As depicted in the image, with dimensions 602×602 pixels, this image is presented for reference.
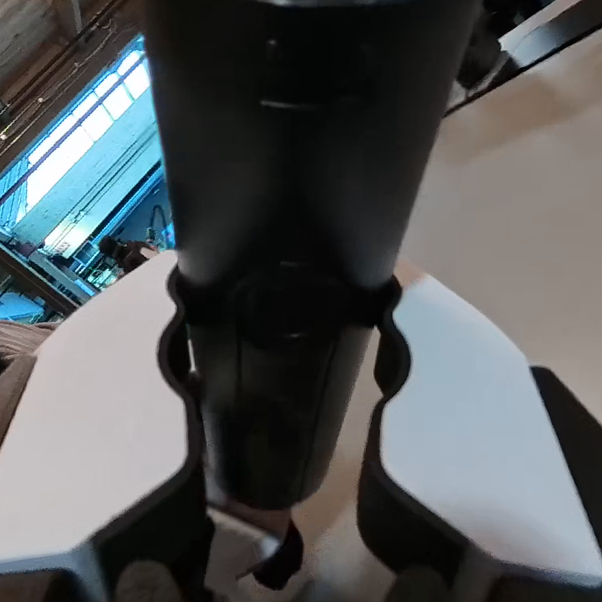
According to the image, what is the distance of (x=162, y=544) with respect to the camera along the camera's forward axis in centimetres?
7.2

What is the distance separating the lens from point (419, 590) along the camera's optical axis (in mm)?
61

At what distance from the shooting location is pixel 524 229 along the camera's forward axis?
1.138 feet

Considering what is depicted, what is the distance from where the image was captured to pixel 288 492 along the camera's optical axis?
0.15 meters

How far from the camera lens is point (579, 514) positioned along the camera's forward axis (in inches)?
2.77

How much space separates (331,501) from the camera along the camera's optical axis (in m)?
0.30

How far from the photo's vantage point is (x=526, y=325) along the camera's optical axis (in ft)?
0.91

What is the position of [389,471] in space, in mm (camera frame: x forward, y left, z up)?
(75, -12, -23)

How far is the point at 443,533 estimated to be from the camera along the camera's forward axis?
0.222ft

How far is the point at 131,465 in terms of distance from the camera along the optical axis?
0.07m
